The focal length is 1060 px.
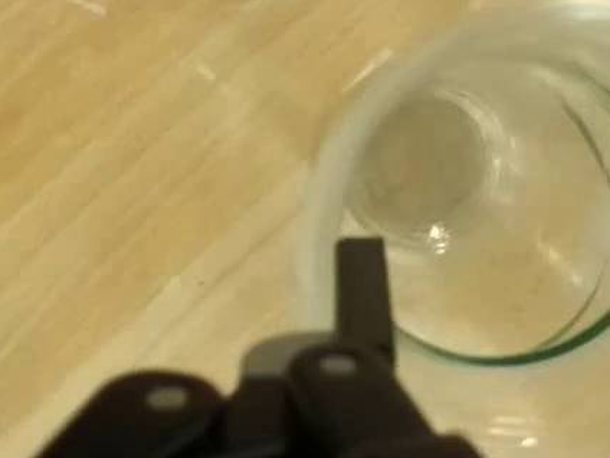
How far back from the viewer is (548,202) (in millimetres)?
325

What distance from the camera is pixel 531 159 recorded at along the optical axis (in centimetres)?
32.2

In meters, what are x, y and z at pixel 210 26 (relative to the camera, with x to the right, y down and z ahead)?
(-0.026, -0.056, 0.298)

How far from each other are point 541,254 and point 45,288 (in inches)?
5.93

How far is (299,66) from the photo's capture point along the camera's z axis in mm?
306

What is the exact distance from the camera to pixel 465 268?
0.326 meters

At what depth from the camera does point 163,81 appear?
0.299 meters

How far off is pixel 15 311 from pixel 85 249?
27 millimetres

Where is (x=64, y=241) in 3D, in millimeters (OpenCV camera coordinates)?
(-68, 4, 304)

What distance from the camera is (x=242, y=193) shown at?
12.22 inches

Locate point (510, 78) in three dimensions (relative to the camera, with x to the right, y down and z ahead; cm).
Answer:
(6.1, -4.4, 31.1)

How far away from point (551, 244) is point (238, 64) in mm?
112

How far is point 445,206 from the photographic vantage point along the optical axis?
0.321 metres

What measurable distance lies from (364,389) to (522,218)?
0.222 m

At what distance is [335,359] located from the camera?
121 mm

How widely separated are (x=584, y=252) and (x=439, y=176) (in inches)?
2.13

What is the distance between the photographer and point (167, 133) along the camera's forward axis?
0.992ft
